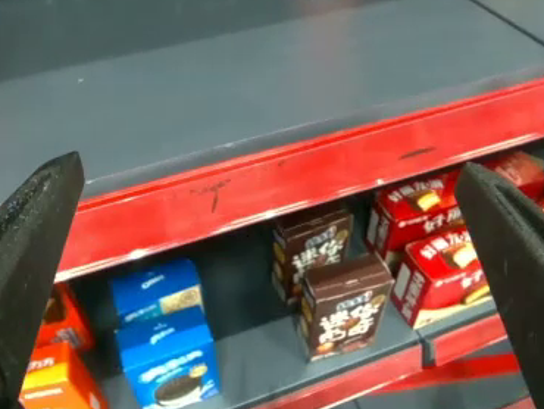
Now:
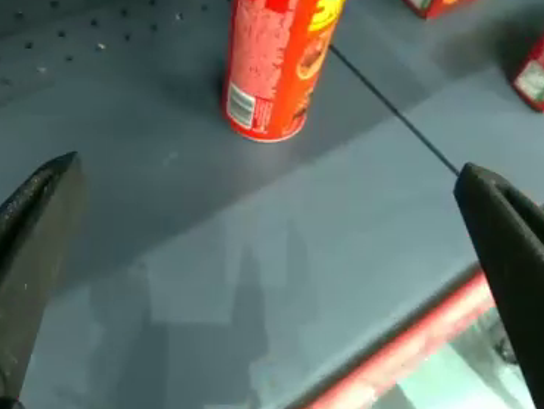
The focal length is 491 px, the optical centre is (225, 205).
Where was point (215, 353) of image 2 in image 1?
[217, 96]
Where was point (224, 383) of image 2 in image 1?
[218, 112]
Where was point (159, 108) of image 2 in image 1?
out of view
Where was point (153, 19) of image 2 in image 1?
out of view
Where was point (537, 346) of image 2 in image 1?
on the gripper
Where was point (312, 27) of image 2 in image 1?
out of view
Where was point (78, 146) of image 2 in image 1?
out of view
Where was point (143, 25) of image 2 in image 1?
out of view
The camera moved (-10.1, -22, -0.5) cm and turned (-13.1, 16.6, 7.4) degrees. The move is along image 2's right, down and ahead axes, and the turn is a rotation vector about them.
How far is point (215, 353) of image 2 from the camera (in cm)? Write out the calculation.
In image 1: (217, 96)
Lens distortion: small
With the camera's turn undone = (217, 96) rotated by (13.1, -16.6, -7.4) degrees = (38, -29)
Shift in y = -29 - 353 = -382 px
Pixels from centre = -29 - 205 = -234 px
Depth = (focal length × move down - pixels from centre × move ahead) / shift = (491 × (-22) - (-234) × (-0.5)) / (-382) = (-10802 - 117) / (-382) = -10919 / (-382) = 28.6 cm
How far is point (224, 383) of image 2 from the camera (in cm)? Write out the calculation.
In image 1: (218, 112)
Lens distortion: small
With the camera's turn undone = (218, 112) rotated by (13.1, -16.6, -7.4) degrees = (43, -9)
Shift in y = -9 - 383 = -392 px
Pixels from centre = -9 - 205 = -214 px
Depth = (focal length × move down - pixels from centre × move ahead) / shift = (491 × (-22) - (-214) × (-0.5)) / (-392) = (-10802 - 107) / (-392) = -10909 / (-392) = 27.8 cm
